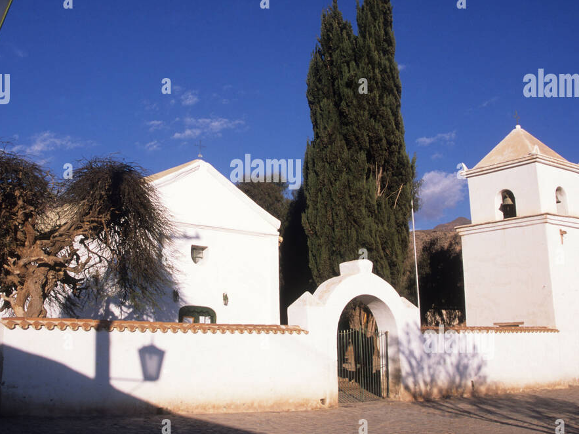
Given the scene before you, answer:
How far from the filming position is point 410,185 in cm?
1911

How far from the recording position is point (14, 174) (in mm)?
13009

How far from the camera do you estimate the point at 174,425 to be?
1012 cm

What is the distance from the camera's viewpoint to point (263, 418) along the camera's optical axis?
11.5 meters

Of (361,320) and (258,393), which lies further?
(361,320)

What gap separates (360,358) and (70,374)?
7.77 m

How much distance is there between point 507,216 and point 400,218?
5.53 meters

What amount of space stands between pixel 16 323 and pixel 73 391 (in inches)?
60.4

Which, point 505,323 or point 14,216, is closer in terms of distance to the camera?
point 14,216

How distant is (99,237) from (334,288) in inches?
230

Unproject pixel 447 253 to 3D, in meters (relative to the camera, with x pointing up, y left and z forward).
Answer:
(-1.66, -7.24, 27.68)

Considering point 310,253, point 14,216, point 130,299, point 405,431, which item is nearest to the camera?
point 405,431

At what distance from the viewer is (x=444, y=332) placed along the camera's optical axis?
15825mm

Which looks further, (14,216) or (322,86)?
(322,86)

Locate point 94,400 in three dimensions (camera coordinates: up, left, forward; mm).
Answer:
(-3210, 3425, 10363)

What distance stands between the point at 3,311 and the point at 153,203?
204 inches

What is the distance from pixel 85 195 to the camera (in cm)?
1383

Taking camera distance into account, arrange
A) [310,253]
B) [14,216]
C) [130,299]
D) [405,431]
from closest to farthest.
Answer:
[405,431], [14,216], [130,299], [310,253]

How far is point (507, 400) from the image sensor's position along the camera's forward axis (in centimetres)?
1581

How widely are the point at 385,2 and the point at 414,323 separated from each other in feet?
36.6

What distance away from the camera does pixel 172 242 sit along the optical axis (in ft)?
62.3

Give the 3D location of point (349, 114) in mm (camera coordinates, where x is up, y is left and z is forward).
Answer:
(3301, -1912, 19129)

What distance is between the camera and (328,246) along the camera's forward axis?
63.3 ft
